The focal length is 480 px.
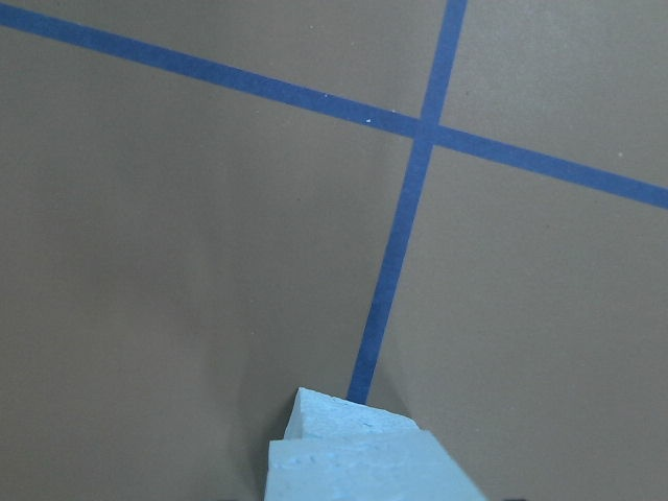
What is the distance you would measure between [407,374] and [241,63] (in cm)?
17.2

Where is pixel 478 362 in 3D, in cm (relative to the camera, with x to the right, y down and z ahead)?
(7.2, 5.5, 24.1)

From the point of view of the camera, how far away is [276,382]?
0.771 ft

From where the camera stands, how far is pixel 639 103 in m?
0.25

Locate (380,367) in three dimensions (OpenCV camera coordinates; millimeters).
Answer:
(23, 57, 238)

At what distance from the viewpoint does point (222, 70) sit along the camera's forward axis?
0.763 ft

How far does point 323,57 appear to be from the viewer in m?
0.24

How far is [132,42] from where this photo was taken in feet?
0.75

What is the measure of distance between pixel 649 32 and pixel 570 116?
61mm

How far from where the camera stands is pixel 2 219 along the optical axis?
226 mm

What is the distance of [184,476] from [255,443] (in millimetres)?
37

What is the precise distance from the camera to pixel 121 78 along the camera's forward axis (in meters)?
0.23

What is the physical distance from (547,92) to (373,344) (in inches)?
6.04

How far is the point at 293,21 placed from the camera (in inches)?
9.24

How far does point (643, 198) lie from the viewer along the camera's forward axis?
24.6 centimetres

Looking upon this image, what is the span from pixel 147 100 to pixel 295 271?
10.8cm

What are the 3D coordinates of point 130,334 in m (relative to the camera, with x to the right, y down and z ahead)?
(-0.097, 0.039, 0.230)

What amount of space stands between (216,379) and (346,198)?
0.11m
